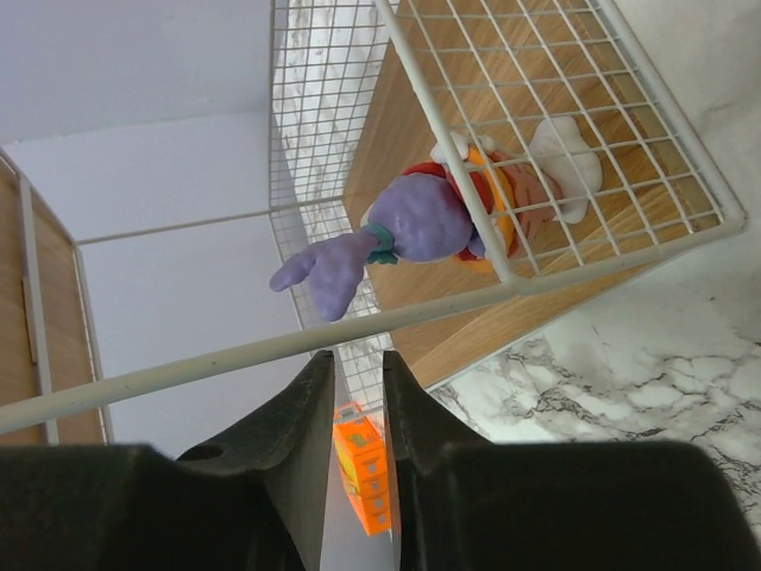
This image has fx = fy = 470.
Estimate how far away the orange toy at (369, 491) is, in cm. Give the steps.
Actual size ≈ 14.7 cm
Edge pixels: (354, 420), (378, 532)
Size in pixels = √((378 − 354)² + (532 − 420)²) = 115 px
Distance = focal length × actual size / size in pixels = 470 × 14.7 / 115 = 60.1 cm
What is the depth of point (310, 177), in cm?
58.0
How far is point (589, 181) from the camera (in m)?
0.157
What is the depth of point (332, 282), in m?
0.138
